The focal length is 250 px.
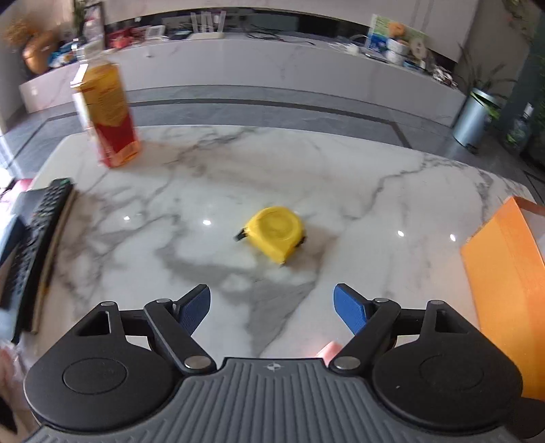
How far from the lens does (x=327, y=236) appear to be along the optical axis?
276 millimetres

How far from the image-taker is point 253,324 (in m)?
0.212

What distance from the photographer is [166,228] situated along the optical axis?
0.855 feet

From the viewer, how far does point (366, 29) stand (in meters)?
1.238

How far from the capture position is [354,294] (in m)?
0.120

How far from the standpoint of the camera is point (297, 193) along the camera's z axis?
1.014 ft

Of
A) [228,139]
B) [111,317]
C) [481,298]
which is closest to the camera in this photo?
[111,317]

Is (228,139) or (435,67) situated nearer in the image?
(228,139)

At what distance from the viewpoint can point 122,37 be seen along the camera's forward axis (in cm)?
108.4

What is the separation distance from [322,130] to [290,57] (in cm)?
52.1

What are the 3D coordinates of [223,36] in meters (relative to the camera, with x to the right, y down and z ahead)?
(-0.290, -1.106, 1.147)

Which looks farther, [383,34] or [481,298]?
[383,34]

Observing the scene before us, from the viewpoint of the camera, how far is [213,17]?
3.673ft

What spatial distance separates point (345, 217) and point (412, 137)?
130.9 cm

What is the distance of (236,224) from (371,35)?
5.630ft

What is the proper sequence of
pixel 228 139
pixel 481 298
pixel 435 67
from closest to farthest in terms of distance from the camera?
pixel 481 298
pixel 228 139
pixel 435 67

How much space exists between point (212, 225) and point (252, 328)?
0.388 ft

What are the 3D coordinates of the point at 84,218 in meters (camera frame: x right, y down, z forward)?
(-0.237, -0.011, 0.254)

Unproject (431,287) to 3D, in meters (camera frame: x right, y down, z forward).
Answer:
(0.183, 0.069, 0.249)

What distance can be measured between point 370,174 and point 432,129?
1.517m

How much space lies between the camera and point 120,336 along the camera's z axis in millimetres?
66

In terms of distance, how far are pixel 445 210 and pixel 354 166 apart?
161 millimetres
